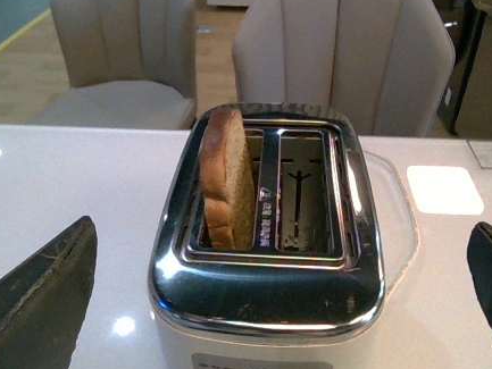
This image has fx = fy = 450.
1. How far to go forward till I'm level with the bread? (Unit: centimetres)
19.3cm.
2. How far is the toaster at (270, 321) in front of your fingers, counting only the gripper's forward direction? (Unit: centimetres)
9.5cm.
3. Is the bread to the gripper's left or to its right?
Left.
